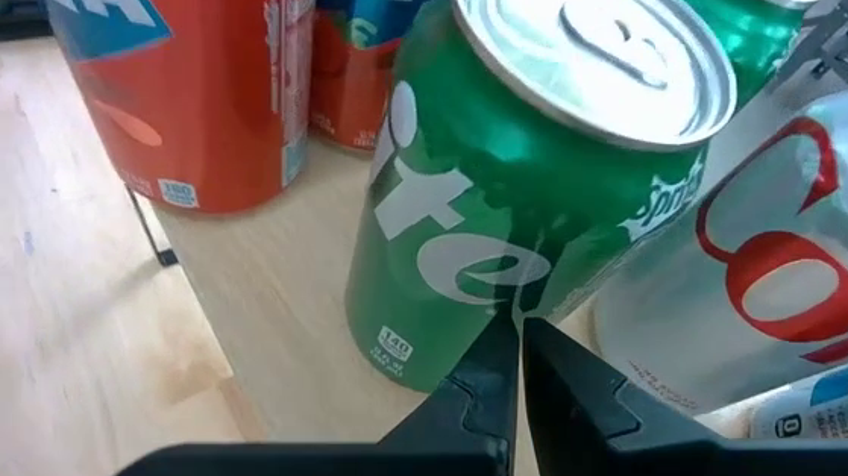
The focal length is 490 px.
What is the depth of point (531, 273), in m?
0.10
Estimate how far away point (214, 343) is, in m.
0.29
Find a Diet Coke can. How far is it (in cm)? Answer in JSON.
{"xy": [819, 247], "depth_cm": 11.4}
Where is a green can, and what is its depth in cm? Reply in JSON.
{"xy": [516, 217], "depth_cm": 9.0}
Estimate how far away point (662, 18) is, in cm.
9.6
